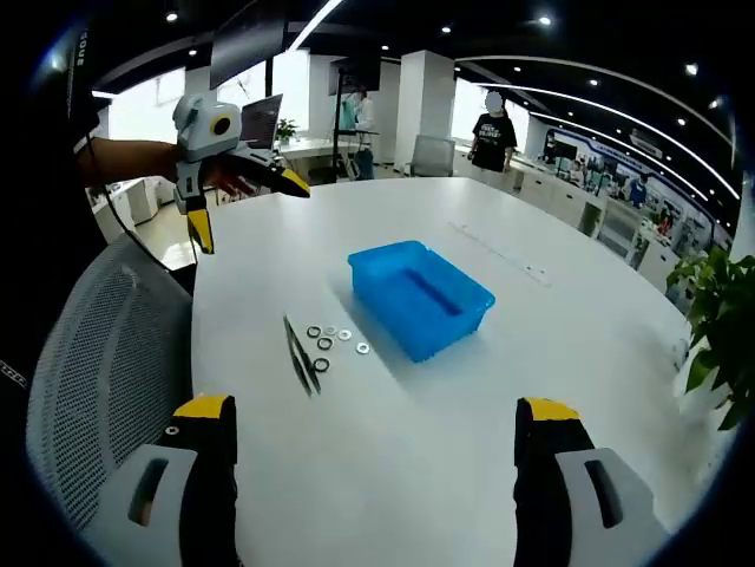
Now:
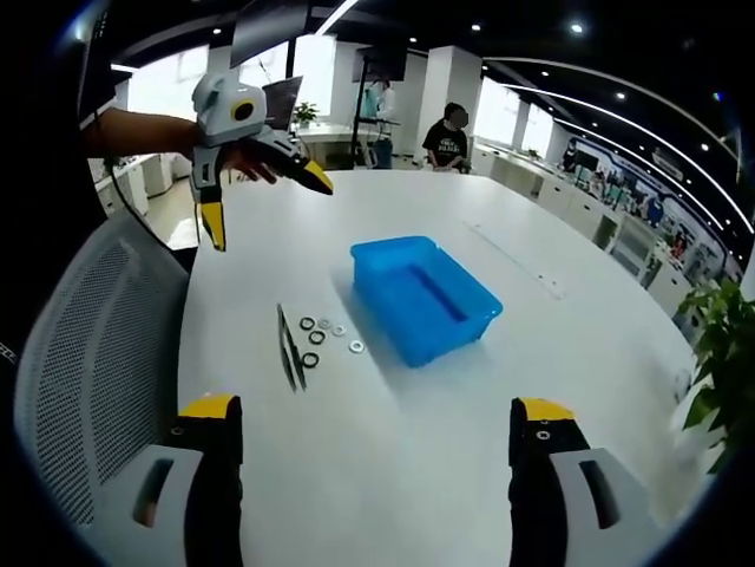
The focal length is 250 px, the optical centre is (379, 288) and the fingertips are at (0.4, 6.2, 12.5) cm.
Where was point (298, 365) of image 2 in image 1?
[310, 370]
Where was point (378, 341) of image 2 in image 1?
[382, 342]
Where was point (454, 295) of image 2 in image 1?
[448, 292]
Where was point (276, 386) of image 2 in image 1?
[291, 393]
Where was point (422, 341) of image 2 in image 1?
[423, 338]
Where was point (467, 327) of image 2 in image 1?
[463, 320]
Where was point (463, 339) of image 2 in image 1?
[460, 332]
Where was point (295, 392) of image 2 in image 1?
[310, 397]
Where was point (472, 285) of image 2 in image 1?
[464, 281]
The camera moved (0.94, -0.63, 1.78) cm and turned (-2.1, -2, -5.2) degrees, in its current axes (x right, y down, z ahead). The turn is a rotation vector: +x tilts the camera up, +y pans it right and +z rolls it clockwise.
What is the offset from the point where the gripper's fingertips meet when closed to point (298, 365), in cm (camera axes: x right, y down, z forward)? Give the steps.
Match in image 1: (310, 370)
Lens distortion: too large to triangulate
Depth by eye ~ 23.3 cm
Right of the camera ~ -8.2 cm
Down from the camera ~ 7.7 cm
From the fingertips = (right, down, depth) - fingertips = (-8.2, 7.7, 23.3) - (0.4, 6.2, 12.5) = (-8.6, 1.5, 10.8) cm
Between the fingers? no
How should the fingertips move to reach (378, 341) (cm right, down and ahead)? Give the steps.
Match in image 1: (382, 342)
Lens distortion: small
With the camera's turn undone = (382, 342) rotated by (2.1, 2, 5.2) degrees = (386, 333)
Disparity in x = 386 - 378 = 8 px, too small to triangulate
Depth by eye ~ 27.0 cm
Right of the camera ~ -0.2 cm
Down from the camera ~ 5.9 cm
From the fingertips = (right, down, depth) - fingertips = (-0.2, 5.9, 27.0) - (0.4, 6.2, 12.5) = (-0.6, -0.3, 14.5) cm
Between the fingers? no
